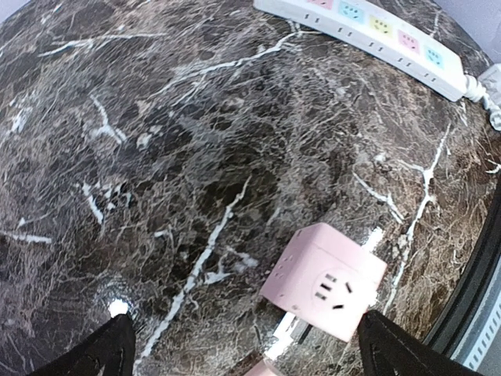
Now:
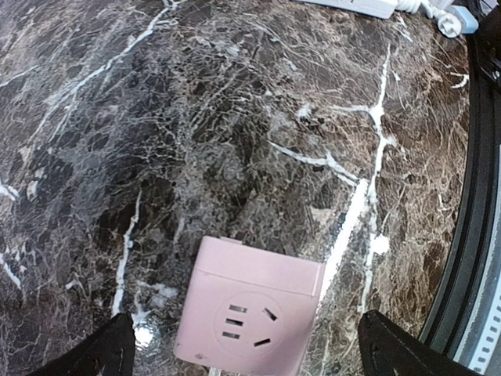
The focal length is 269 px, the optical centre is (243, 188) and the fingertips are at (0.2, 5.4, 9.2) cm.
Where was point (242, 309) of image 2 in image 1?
[332, 279]
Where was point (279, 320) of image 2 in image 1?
[353, 294]
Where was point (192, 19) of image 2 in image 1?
[313, 52]
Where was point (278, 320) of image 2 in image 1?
[352, 294]
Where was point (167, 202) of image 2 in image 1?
[269, 191]
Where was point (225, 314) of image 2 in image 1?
[322, 279]
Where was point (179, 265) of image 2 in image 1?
[266, 243]
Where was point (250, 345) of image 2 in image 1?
[330, 306]
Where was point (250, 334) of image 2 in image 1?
[333, 298]
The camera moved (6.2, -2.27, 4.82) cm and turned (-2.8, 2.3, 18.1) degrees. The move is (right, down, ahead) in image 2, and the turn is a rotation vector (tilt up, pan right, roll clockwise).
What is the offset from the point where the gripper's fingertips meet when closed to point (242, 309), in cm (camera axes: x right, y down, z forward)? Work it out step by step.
Same point in image 1: (332, 279)
Lens distortion: too large to triangulate
Depth by eye ≈ 10.7 cm
Right of the camera ≈ -0.1 cm
Down from the camera ≈ 5.1 cm
From the fingertips = (right, down, depth) - fingertips = (-0.1, 5.1, 10.7) - (0.2, 5.4, 9.2) = (-0.3, -0.3, 1.5) cm
Would the fingertips close on that exact spot? maybe
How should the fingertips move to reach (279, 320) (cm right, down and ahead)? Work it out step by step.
Same point in image 1: (353, 294)
Lens distortion: too large to triangulate
Depth by eye ≈ 10.7 cm
Right of the camera ≈ 1.6 cm
Down from the camera ≈ 5.7 cm
From the fingertips = (right, down, depth) - fingertips = (1.6, 5.7, 10.7) - (0.2, 5.4, 9.2) = (1.4, 0.3, 1.5) cm
Would the fingertips close on that exact spot? maybe
